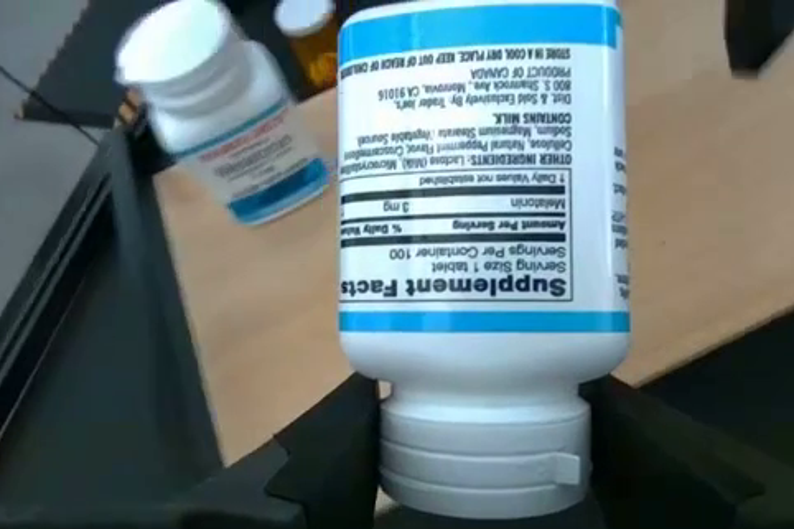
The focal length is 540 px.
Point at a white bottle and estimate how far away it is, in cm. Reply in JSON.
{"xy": [476, 215], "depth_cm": 8.0}
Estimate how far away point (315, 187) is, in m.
0.23
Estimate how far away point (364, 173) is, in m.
0.09
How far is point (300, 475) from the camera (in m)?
0.06
